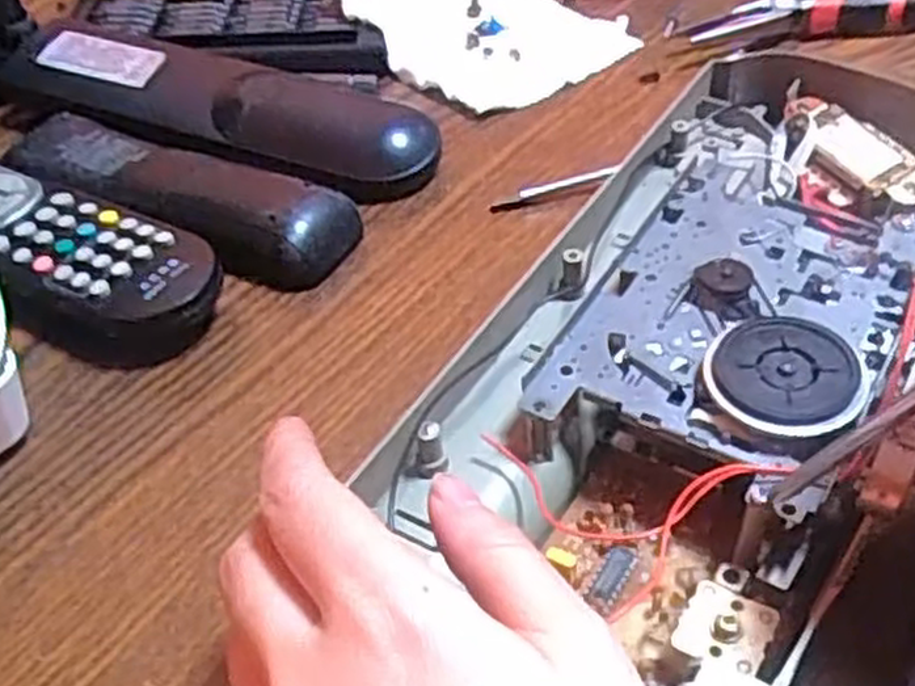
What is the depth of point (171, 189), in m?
0.38
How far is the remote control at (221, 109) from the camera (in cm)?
41.9
